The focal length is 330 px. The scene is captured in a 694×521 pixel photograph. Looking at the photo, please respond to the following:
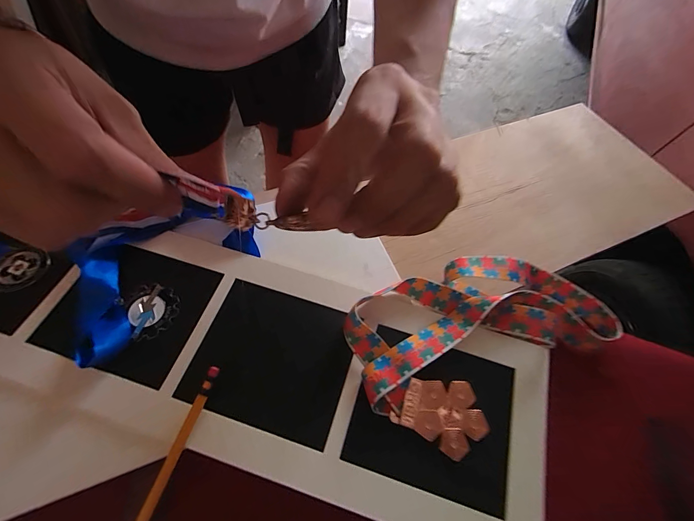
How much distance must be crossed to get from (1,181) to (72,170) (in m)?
0.03

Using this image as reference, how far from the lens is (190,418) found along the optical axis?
228mm

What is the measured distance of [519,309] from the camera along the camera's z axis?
0.891 feet

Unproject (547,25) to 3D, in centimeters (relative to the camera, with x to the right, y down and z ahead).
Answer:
(117.3, -137.3, 193.5)

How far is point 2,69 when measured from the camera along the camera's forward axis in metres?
0.11

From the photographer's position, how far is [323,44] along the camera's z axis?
17.90 inches

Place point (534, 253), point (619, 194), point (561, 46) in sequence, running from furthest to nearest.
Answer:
point (561, 46)
point (619, 194)
point (534, 253)

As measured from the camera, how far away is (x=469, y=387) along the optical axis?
25.7 centimetres

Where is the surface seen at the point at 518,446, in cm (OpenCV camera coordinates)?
(12.5, 13.6, 24.2)

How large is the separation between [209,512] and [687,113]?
4.428 feet

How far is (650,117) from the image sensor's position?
1051 mm

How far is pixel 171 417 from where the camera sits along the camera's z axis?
0.24 m

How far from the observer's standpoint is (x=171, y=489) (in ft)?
0.70

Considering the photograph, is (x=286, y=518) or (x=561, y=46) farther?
(x=561, y=46)

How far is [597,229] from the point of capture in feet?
1.19

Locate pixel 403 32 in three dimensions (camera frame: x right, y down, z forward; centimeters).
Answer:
(4.2, -16.9, 24.5)

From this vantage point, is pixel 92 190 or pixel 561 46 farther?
pixel 561 46

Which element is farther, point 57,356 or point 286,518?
point 57,356

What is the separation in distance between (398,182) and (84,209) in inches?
4.82

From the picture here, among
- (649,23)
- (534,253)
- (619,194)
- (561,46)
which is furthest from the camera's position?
(561,46)

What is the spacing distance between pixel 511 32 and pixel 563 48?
0.31m

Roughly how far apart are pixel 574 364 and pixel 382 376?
16.5cm

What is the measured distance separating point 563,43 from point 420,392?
2366 millimetres
